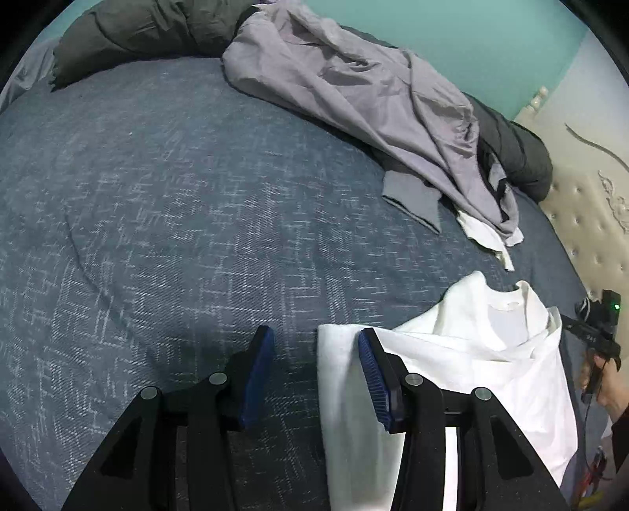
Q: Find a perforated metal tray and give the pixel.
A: not in frame
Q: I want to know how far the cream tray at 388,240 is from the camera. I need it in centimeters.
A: not found
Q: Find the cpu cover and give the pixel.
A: cpu cover not found
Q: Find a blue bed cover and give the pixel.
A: 157,197
